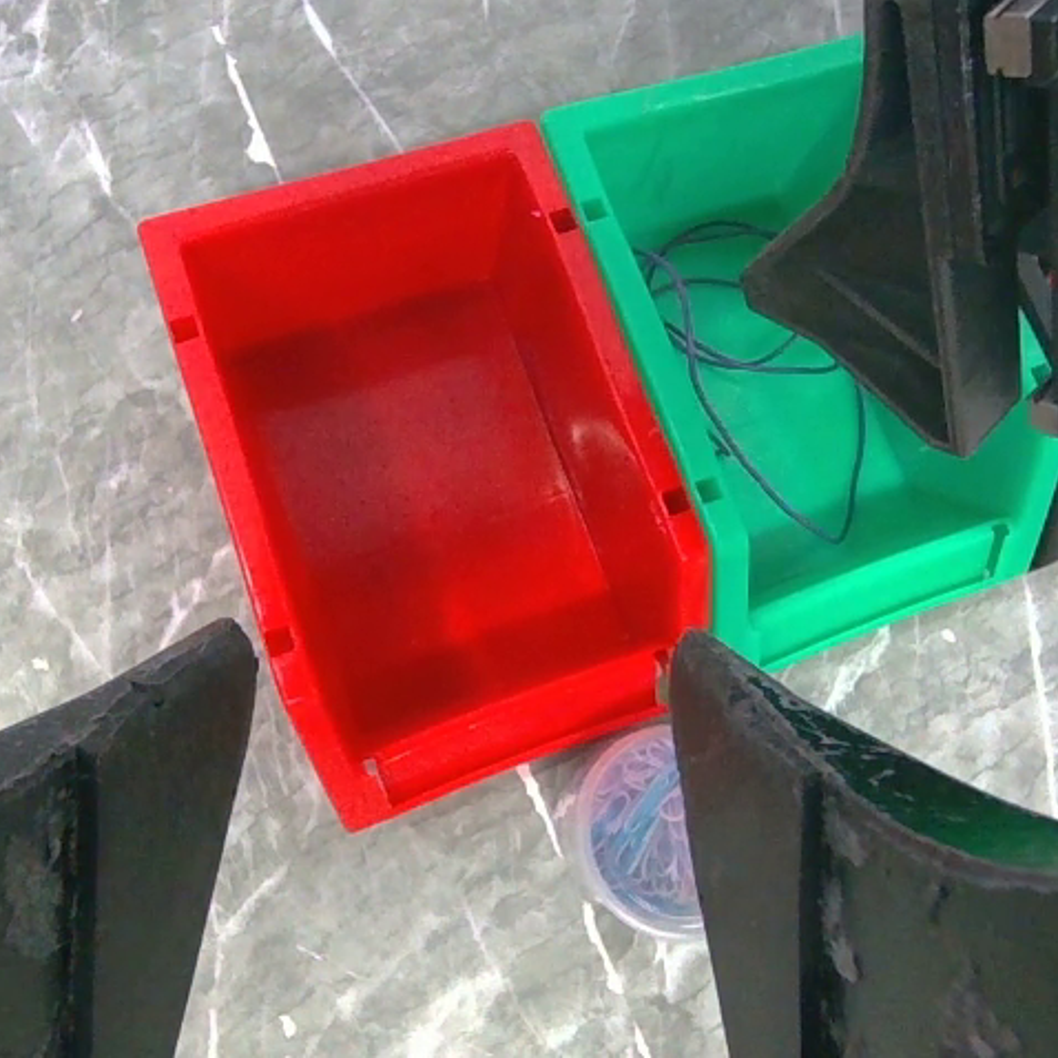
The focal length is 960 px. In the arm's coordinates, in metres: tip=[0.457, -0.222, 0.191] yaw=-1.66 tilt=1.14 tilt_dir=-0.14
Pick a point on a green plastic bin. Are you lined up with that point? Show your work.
Green plastic bin: pixel (704, 149)
Where the gripper would land, going straight down: (424, 717)
Gap right in the image ≈ 0.086 m
Gap up in the image ≈ 0.183 m
Image right, in the arm's axes = (cos(yaw), sin(yaw)) = (cos(-1.66), sin(-1.66)) = (-0.089, -0.996)
Image up, in the arm's axes = (-sin(yaw), cos(yaw)) = (0.996, -0.089)
Move = gap right * image right + gap up * image up = 0.086 * (-0.089, -0.996) + 0.183 * (0.996, -0.089) = (0.175, -0.102) m
New position = tip + move = (0.457, -0.222) + (0.175, -0.102) = (0.632, -0.324) m
Distance to move = sqrt(0.175^2 + (-0.102)^2) = 0.203 m
Lined up (within 0.02 m)? 0.203 >= 0.02, so no
